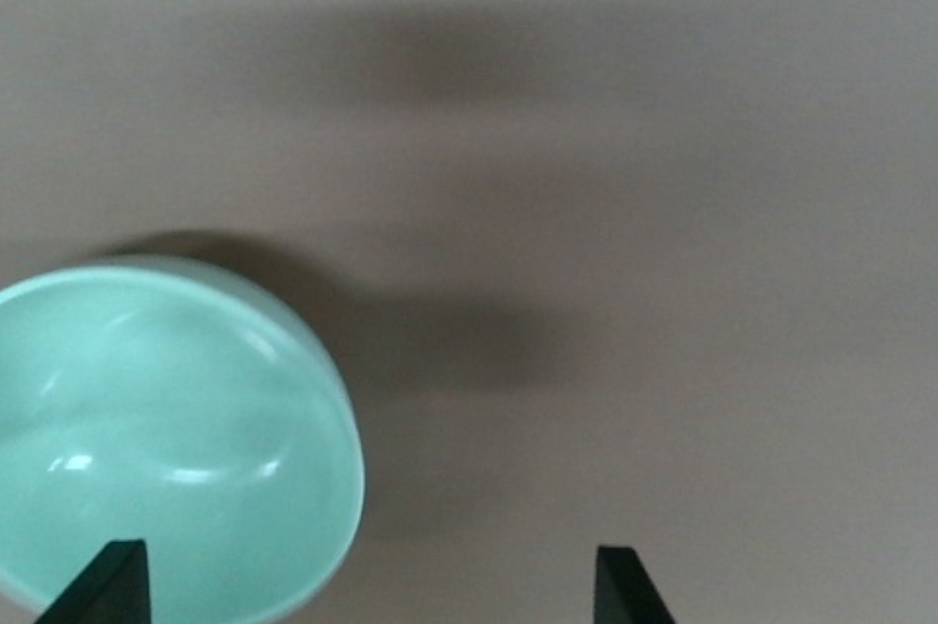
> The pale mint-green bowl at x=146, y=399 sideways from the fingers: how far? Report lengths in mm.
left 88 millimetres
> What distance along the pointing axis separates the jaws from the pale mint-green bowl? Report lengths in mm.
106 millimetres
